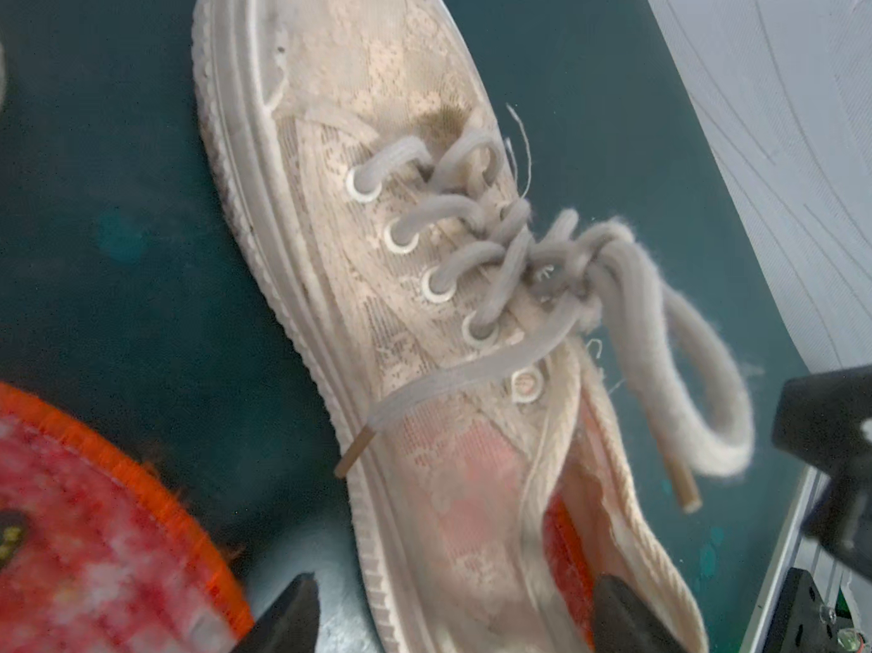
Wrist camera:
In a horizontally flipped copy of this photo, is the red speckled insole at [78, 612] to the left or right of the shoe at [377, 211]? Answer: right
If the red speckled insole is to end up where the shoe is now, must it go right or left in the camera view? Answer: right
